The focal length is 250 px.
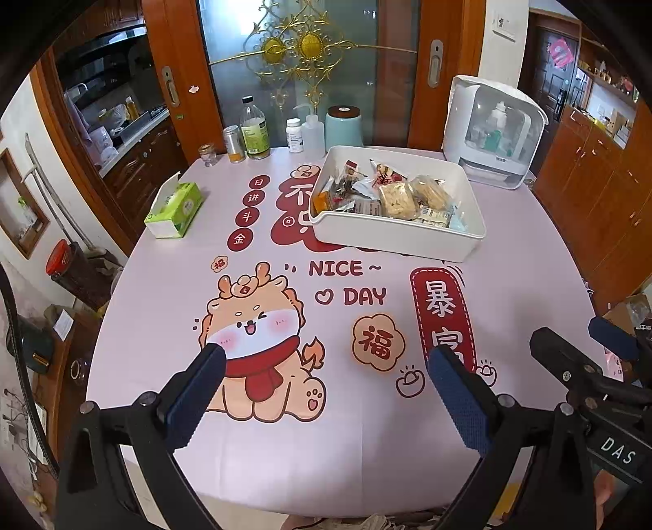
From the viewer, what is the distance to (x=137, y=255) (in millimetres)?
489

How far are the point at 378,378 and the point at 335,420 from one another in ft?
0.279

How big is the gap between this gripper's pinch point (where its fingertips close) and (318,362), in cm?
23.6

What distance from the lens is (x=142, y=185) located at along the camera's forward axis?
1.211 m

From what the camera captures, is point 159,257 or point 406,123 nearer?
point 159,257

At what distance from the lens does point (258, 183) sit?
23.77 inches

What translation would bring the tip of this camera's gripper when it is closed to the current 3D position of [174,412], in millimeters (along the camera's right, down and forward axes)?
(-49, 10, -68)

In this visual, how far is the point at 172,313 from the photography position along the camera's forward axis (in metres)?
0.399

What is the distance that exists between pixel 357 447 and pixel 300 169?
2.083 feet

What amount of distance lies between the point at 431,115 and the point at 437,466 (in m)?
0.863

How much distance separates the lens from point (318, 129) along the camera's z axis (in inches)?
23.15

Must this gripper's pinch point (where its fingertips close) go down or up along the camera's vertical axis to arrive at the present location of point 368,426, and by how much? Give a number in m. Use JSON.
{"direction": "down", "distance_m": 0.168}

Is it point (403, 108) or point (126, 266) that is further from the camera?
point (403, 108)

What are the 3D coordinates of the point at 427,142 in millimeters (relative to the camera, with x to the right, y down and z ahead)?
(341, -442, 690)

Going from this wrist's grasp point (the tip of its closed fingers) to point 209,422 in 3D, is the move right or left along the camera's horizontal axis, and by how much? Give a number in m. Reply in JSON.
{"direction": "left", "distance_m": 0.169}

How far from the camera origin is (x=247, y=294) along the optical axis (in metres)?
0.418

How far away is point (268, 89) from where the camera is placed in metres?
0.593

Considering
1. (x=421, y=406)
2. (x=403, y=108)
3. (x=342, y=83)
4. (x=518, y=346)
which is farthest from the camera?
(x=403, y=108)

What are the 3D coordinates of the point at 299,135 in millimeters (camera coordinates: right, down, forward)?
(-71, -404, 636)

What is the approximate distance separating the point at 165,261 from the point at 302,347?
36.2 cm

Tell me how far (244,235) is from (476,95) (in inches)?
25.21

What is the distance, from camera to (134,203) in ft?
3.801

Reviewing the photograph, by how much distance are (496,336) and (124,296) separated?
29.25 inches

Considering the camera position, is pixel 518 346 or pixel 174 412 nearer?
pixel 174 412

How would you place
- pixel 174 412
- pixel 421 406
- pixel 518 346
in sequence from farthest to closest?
pixel 518 346 → pixel 421 406 → pixel 174 412

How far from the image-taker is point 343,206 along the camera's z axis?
0.485 metres

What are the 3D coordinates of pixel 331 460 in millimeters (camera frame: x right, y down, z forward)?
(10, 244, 267)
